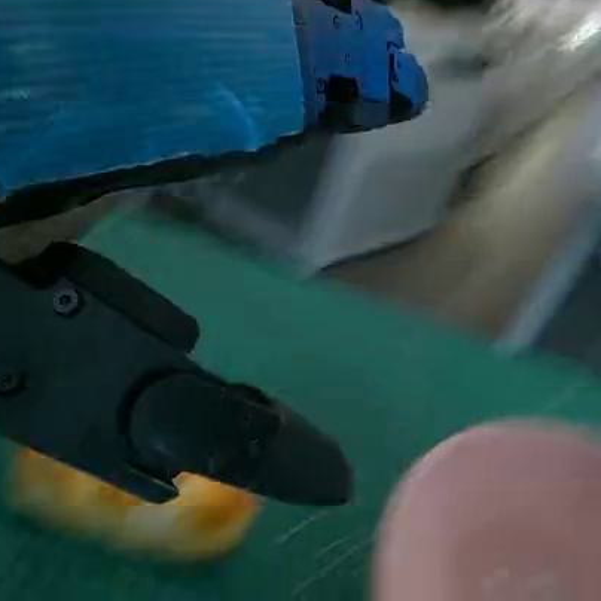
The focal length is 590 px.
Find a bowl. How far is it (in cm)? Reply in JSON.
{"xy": [583, 518], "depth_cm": 26.3}
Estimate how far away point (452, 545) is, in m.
0.249
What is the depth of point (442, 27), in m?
1.525
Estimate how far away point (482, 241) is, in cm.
218.6
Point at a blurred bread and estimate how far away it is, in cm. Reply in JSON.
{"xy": [130, 518], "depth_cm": 23.6}
